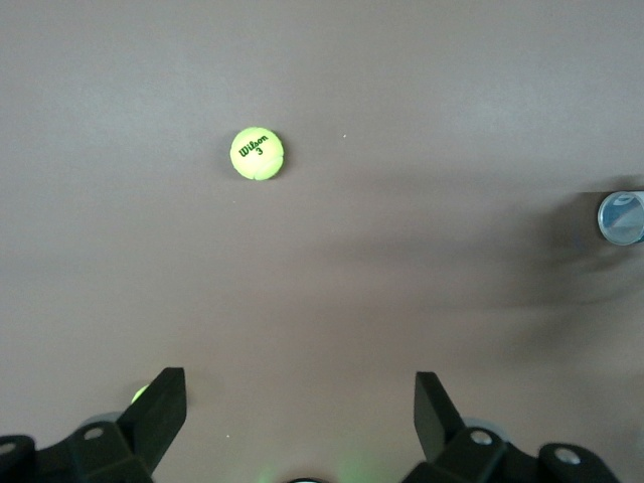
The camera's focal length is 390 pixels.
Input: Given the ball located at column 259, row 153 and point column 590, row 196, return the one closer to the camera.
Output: I'd say the ball located at column 259, row 153.
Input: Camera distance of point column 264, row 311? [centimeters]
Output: The camera is 61.0 centimeters from point column 264, row 311.
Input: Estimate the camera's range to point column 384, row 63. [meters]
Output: Approximately 0.529 meters.
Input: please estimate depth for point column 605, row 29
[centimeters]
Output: Point column 605, row 29 sits about 53.5 centimeters away.
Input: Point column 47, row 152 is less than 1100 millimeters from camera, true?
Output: yes
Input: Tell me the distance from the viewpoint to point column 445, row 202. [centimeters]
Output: Roughly 58.4 centimeters from the viewpoint.
